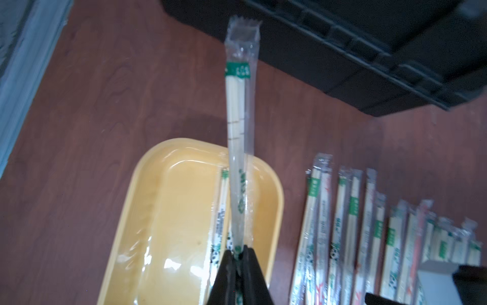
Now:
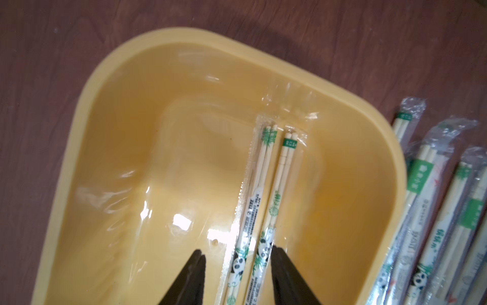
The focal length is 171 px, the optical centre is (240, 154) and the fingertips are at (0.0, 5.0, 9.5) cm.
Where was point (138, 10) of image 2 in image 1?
[148, 116]
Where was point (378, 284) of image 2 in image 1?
[307, 259]
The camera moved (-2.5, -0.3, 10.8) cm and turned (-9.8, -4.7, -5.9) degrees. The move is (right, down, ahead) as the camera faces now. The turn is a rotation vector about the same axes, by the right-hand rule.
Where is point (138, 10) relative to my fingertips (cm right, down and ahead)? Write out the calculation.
Same point in image 1: (148, 116)
Lens distortion: small
Corrected for the turn = (148, 116) rotated by (9.8, 4.7, 5.9) degrees = (167, 77)
Parallax in y = 77 - 10 = 67 px
Pixels from centre = 77 - 154 = -77 px
Depth = (focal length × move down - pixels from centre × move ahead) / parallax = (171 × (-0.3) - (-77) × 10.8) / 67 = (-51.3 - (-831.6)) / 67 = 780.3 / 67 = 11.6 cm
Right of the camera ≈ -6.9 cm
Down from the camera ≈ -9.2 cm
Offset = (right, down, depth) - fingertips = (-6.9, -9.2, 11.6) - (0.0, 5.0, 9.5) = (-6.9, -14.2, 2.1) cm
Is that point where the fingertips would close? no
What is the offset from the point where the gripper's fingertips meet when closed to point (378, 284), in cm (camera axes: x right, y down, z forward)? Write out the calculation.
Same point in image 1: (307, 259)
Lens distortion: small
Corrected for the turn = (307, 259) rotated by (9.8, 4.7, 5.9) degrees = (308, 231)
Parallax in x = 308 - 378 = -70 px
Pixels from centre = 308 - 240 = 68 px
Depth = (focal length × move right - pixels from centre × move ahead) / parallax = (171 × (-2.5) - 68 × 10.8) / (-70) = (-427.5 - 734.4) / (-70) = -1161.9 / (-70) = 16.6 cm
Right of the camera ≈ 13.5 cm
Down from the camera ≈ 11.8 cm
Offset = (right, down, depth) - fingertips = (13.5, 11.8, 16.6) - (0.0, 5.0, 9.5) = (13.5, 6.8, 7.1) cm
Is that point where the fingertips would close? no
